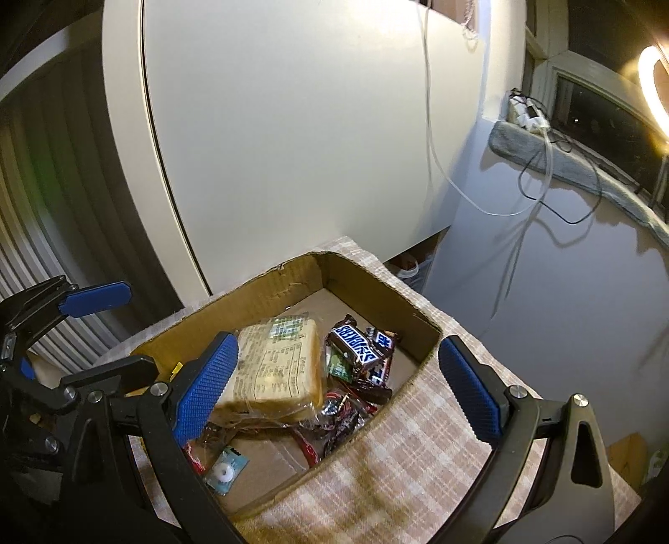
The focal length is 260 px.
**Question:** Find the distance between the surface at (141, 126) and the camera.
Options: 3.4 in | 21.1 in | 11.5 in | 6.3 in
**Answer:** 6.3 in

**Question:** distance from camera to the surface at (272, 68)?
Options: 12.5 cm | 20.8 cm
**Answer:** 20.8 cm

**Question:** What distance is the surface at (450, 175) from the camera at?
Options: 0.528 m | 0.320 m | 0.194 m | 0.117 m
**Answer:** 0.528 m

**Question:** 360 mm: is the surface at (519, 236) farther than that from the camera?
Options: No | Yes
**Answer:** Yes

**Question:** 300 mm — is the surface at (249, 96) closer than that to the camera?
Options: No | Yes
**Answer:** Yes

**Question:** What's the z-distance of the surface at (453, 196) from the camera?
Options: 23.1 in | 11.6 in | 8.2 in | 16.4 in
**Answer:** 23.1 in

